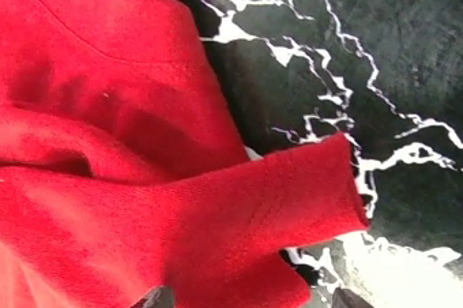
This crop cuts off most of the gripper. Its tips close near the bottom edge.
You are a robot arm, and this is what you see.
Should you shift left or right to be lined up with the wrinkled red cloth at (15, 41)?
Left
Project the fingertip-to-wrinkled red cloth at (15, 41) vector onto the approach axis: how long is it? No need to be exact.
10 centimetres
